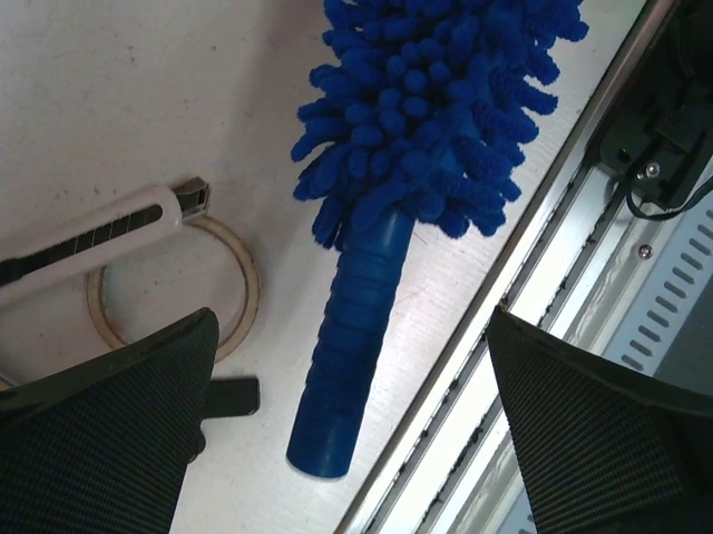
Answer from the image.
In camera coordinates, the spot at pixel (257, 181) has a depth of 25.2cm.
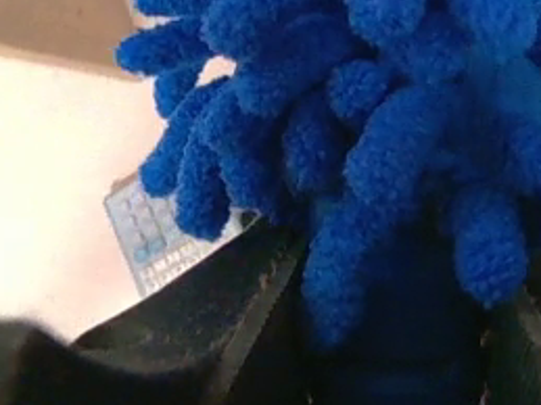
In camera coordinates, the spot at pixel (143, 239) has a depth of 53.7cm.
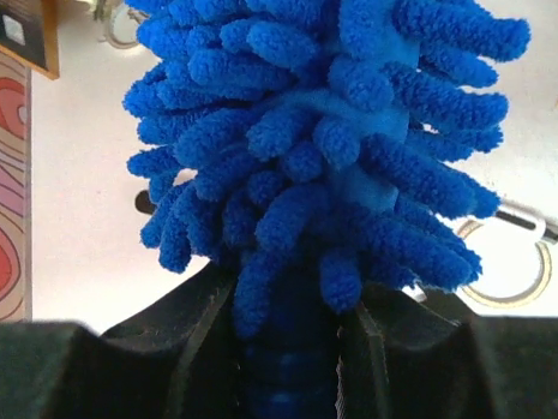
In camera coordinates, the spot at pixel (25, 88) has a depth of 78.5cm.
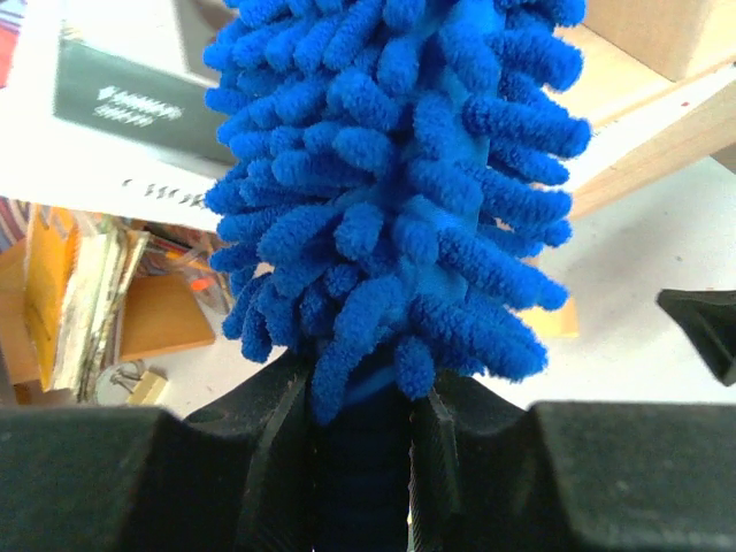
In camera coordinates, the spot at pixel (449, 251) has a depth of 9.3cm.
